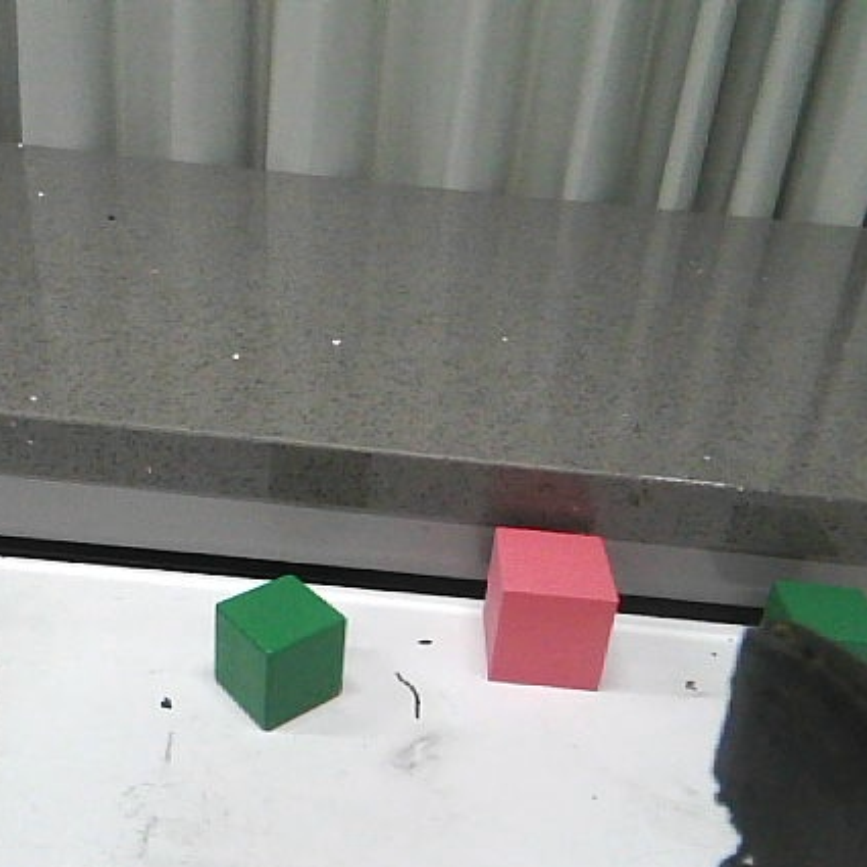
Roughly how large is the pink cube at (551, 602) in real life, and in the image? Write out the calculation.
Actual size ≈ 8.2 cm
Edge pixels: (543, 685), (558, 533)
Apparent size = √((558 − 543)² + (685 − 533)²) = 153 px
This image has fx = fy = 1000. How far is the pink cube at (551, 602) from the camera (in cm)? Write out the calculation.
Depth = focal length × actual size / apparent size = 1000 × 8.2 / 153 = 53.6 cm
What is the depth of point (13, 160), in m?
1.043
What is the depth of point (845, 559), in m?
0.572
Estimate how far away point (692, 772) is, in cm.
49.0
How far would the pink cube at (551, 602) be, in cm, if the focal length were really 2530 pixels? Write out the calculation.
Depth = focal length × actual size / apparent size = 2530 × 8.2 / 153 = 135.6 cm
